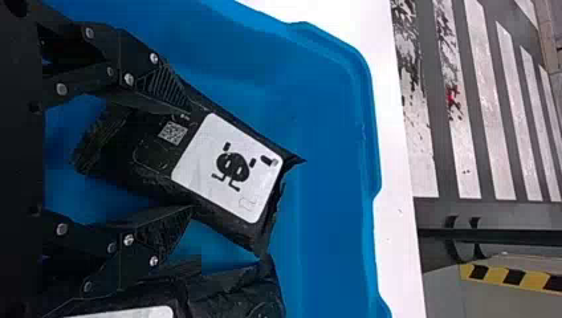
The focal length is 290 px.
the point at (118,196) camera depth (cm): 18
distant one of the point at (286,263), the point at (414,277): point at (414,277)
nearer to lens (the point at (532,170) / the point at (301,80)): point at (301,80)
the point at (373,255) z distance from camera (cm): 22
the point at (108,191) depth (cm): 18
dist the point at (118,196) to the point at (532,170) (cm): 428
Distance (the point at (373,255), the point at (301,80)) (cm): 16
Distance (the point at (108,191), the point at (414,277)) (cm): 35
